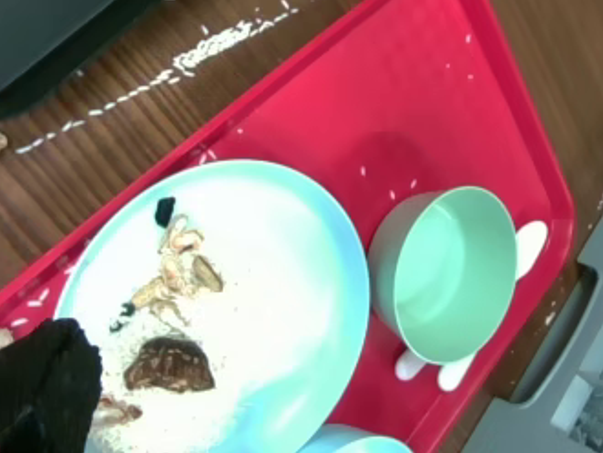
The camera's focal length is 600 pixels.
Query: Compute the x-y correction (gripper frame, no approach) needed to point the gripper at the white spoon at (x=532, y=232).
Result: right by 0.128 metres and down by 0.217 metres
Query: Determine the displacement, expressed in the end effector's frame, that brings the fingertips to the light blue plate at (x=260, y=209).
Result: left by 0.069 metres, down by 0.113 metres and forward by 0.217 metres
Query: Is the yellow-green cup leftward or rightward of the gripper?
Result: right
